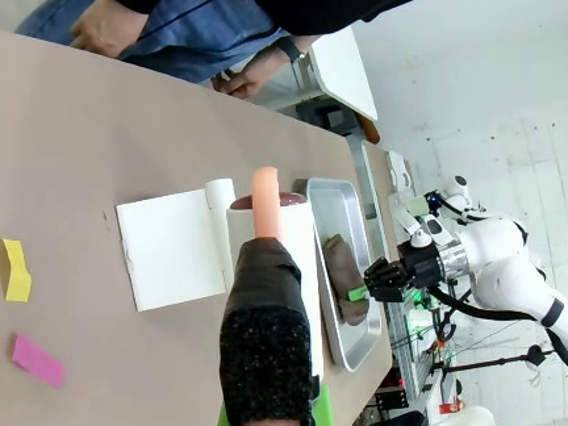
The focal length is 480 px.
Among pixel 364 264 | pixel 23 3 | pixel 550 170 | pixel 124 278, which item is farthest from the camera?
pixel 550 170

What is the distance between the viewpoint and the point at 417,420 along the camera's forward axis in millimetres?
2298

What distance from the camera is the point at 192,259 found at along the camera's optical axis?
1.429ft

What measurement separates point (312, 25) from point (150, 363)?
0.566 m

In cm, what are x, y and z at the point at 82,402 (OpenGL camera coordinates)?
(-16.1, -15.1, -33.8)

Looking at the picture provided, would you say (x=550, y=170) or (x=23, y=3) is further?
(x=550, y=170)

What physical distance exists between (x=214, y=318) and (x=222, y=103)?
310mm

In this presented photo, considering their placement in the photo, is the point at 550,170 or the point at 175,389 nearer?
the point at 175,389

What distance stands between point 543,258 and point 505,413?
4.194 ft

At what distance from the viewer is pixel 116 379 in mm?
379

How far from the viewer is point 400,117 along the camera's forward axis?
145.93 inches

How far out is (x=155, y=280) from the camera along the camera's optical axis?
0.427 meters

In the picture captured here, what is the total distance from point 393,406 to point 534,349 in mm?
851

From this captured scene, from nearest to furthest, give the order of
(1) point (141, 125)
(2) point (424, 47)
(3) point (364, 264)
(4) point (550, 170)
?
(1) point (141, 125) < (3) point (364, 264) < (4) point (550, 170) < (2) point (424, 47)

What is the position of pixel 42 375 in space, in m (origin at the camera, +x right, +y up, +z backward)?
(-0.181, -0.120, -0.313)

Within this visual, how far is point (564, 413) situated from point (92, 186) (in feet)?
13.194

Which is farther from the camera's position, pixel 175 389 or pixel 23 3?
pixel 23 3

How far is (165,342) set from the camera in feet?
1.470

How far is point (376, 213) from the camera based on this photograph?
207.1 cm

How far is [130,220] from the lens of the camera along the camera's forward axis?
429mm

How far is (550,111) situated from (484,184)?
0.791 m

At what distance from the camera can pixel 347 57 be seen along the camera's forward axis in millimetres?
1514

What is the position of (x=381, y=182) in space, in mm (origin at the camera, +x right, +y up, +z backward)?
(462, 149, -2227)
